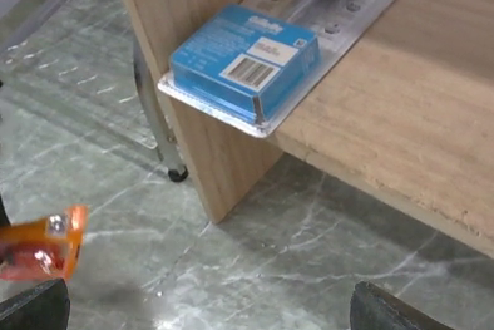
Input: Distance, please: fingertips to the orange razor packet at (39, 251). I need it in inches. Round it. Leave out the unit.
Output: 13
